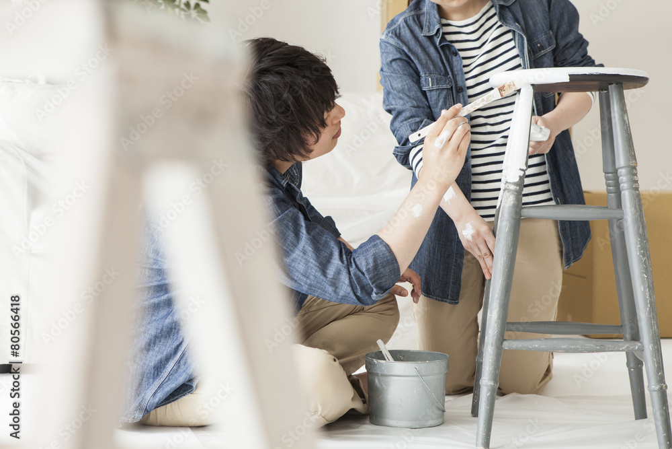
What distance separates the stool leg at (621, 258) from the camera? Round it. 1.9m
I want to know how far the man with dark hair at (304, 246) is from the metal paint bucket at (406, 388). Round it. 0.5m
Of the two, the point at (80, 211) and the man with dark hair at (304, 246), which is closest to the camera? the point at (80, 211)
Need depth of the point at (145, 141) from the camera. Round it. 0.9m
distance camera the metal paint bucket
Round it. 2.0m
